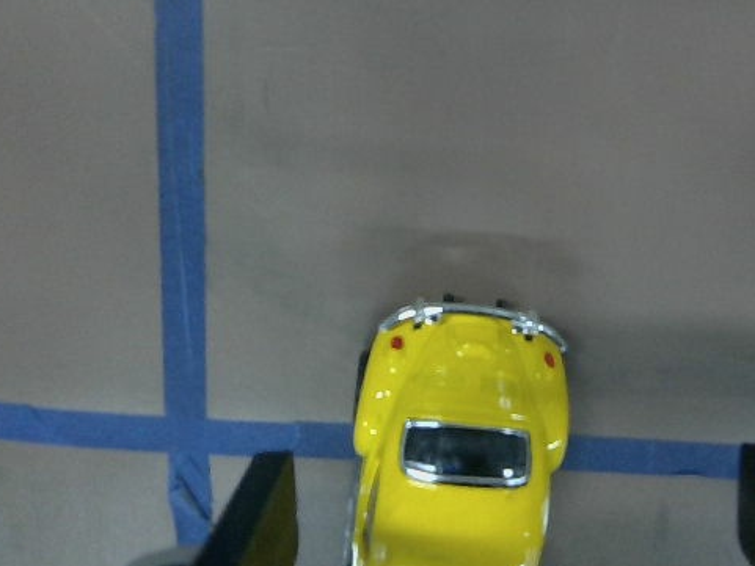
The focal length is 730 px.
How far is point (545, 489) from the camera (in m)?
0.152
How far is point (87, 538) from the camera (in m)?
0.186
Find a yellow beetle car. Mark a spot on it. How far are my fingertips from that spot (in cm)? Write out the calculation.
Where the fingertips would meet: at (513, 468), depth ≈ 16.0 cm
Yellow beetle car: at (460, 453), depth ≈ 14.7 cm
Ahead = object depth - fingertip depth = 14.7 - 16.0 = -1.3 cm
Right of the fingertips ≈ -1.2 cm
Down from the fingertips ≈ -0.8 cm
Straight-line distance = sqrt(ahead^2 + right^2 + down^2) = sqrt((-1.3)^2 + (-1.2)^2 + (-0.8)^2) = 1.9 cm
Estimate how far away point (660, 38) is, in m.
0.157
